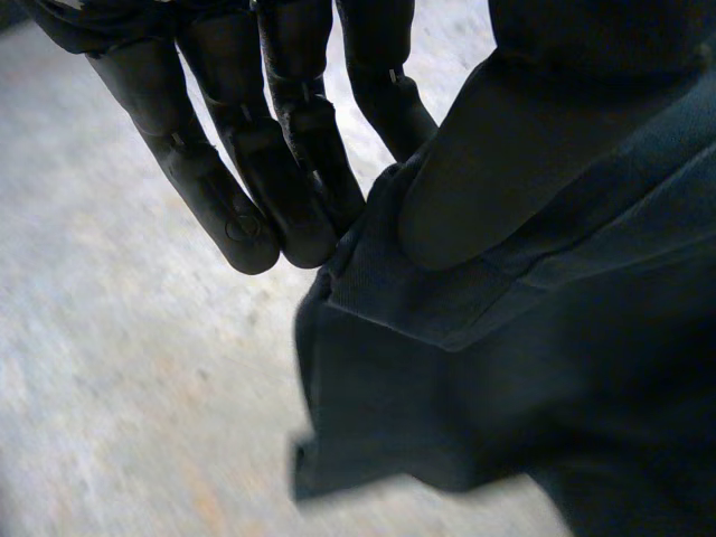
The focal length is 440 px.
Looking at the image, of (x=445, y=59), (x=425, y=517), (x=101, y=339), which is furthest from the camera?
(x=445, y=59)

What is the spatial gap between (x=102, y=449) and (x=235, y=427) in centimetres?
18.3

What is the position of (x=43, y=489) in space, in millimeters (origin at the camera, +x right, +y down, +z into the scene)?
(-412, 284, 568)

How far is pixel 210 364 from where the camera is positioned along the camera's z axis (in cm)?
62.5

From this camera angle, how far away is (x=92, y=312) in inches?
26.57

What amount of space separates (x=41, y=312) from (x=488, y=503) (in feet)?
2.306

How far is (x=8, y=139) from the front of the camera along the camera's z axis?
84.8 cm

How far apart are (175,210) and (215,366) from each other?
291mm

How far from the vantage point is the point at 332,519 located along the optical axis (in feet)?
1.722

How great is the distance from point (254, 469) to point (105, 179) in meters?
0.579

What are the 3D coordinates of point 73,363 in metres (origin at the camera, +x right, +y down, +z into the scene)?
(-0.421, 0.134, 0.641)

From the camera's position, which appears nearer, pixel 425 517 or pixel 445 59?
pixel 425 517

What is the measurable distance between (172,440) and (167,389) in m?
0.070

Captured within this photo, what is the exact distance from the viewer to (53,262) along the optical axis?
28.33 inches

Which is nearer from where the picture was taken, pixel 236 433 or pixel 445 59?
pixel 236 433

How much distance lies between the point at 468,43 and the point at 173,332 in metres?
0.755

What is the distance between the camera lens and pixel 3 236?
747 millimetres

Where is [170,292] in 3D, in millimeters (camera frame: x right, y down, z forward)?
(-293, 32, 681)

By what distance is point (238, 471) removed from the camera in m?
0.557

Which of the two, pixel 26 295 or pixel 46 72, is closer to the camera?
pixel 26 295

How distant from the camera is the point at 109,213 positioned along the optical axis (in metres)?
0.756

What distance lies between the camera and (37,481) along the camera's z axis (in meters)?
0.573

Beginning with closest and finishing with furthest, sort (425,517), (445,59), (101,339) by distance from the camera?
(425,517)
(101,339)
(445,59)
